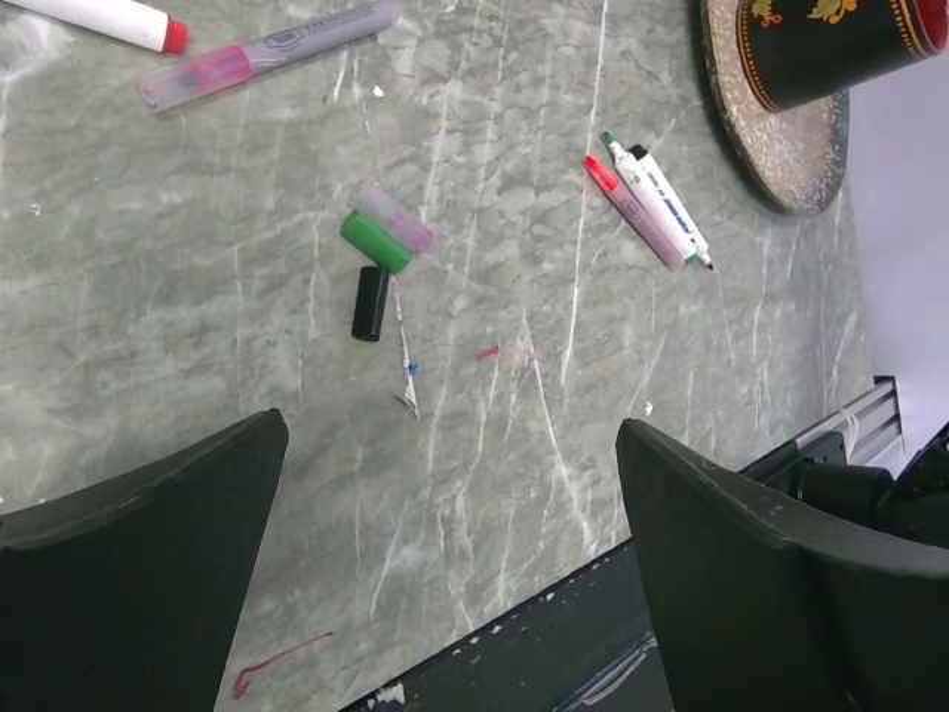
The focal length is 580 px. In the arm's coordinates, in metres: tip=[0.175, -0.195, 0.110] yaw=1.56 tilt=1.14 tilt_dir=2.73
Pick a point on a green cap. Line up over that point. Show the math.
Green cap: at (361, 230)
Spot straight below the gripper: (292, 425)
Gap right in the picture ≈ 0.022 m
Gap up in the picture ≈ 0.081 m
Picture right, in the arm's axes = (cos(yaw), sin(yaw)) = (cos(1.56), sin(1.56)) = (0.011, 1.000)
Picture up, in the arm's axes = (-sin(yaw), cos(yaw)) = (-1.000, 0.011)
Move = gap right × picture right + gap up × picture up = 0.022 × (0.011, 1.000) + 0.081 × (-1.000, 0.011) = (-0.081, 0.023) m
New position = tip + move = (0.175, -0.195) + (-0.081, 0.023) = (0.094, -0.172) m
Distance to move = √((-0.081)² + 0.023²) = 0.084 m
Lined up to begin with (within 0.02 m)? 0.084 ≥ 0.02, so no
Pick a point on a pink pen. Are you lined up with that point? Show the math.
Pink pen: at (617, 193)
Spot straight below the gripper: (292, 425)
Gap right in the picture ≈ 0.190 m
Gap up in the picture ≈ 0.141 m
Picture right, in the arm's axes = (cos(yaw), sin(yaw)) = (cos(1.56), sin(1.56)) = (0.011, 1.000)
Picture up, in the arm's axes = (-sin(yaw), cos(yaw)) = (-1.000, 0.011)
Move = gap right × picture right + gap up × picture up = 0.190 × (0.011, 1.000) + 0.141 × (-1.000, 0.011) = (-0.139, 0.192) m
New position = tip + move = (0.175, -0.195) + (-0.139, 0.192) = (0.036, -0.003) m
Distance to move = √((-0.139)² + 0.192²) = 0.237 m
Lined up (within 0.02 m)? 0.237 ≥ 0.02, so no
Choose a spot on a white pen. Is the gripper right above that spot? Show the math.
White pen: at (641, 155)
Spot straight below the gripper: (292, 425)
Gap right in the picture ≈ 0.212 m
Gap up in the picture ≈ 0.171 m
Picture right, in the arm's axes = (cos(yaw), sin(yaw)) = (cos(1.56), sin(1.56)) = (0.011, 1.000)
Picture up, in the arm's axes = (-sin(yaw), cos(yaw)) = (-1.000, 0.011)
Move = gap right × picture right + gap up × picture up = 0.212 × (0.011, 1.000) + 0.171 × (-1.000, 0.011) = (-0.169, 0.214) m
New position = tip + move = (0.175, -0.195) + (-0.169, 0.214) = (0.006, 0.019) m
Distance to move = √((-0.169)² + 0.214²) = 0.273 m
Lined up (within 0.02 m)? 0.273 ≥ 0.02, so no
